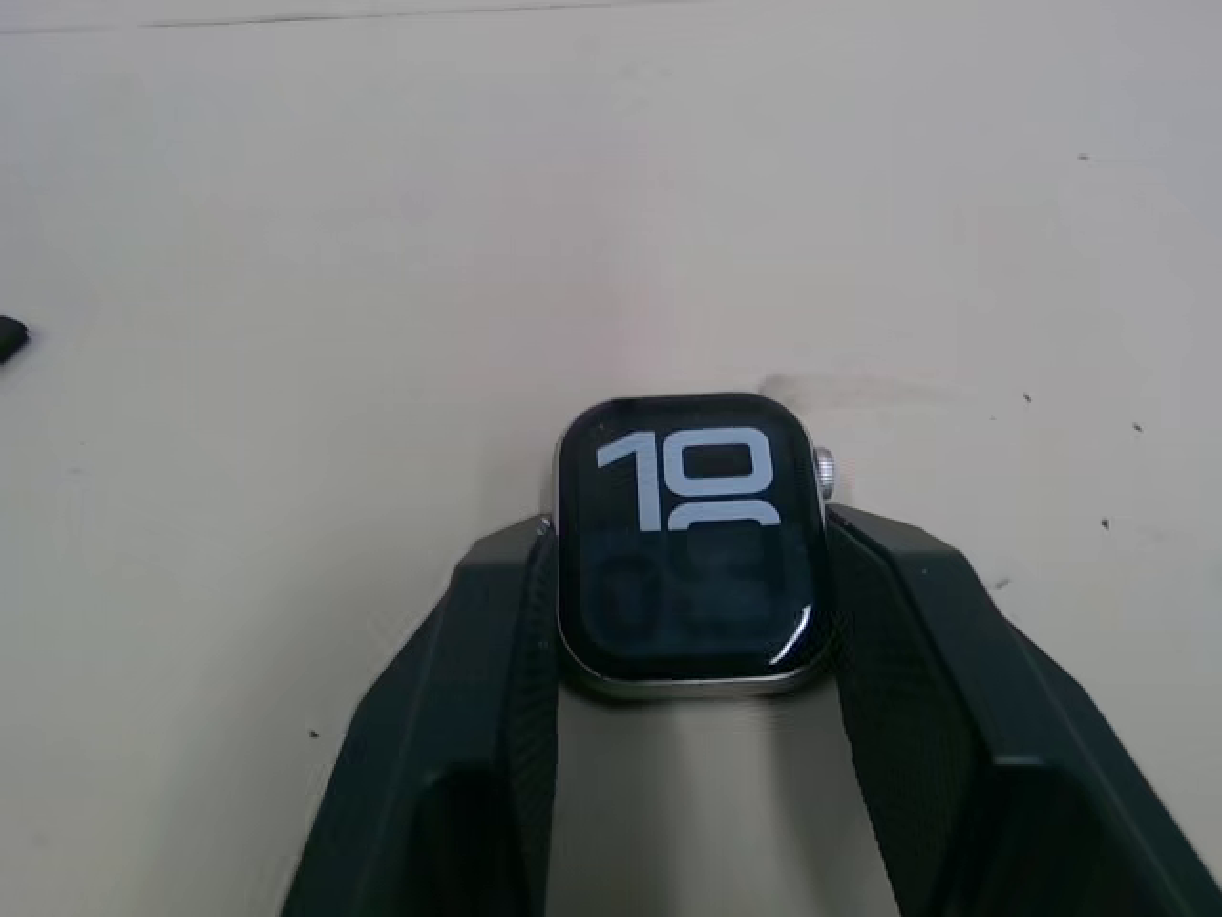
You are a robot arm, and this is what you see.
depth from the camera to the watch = 4 in
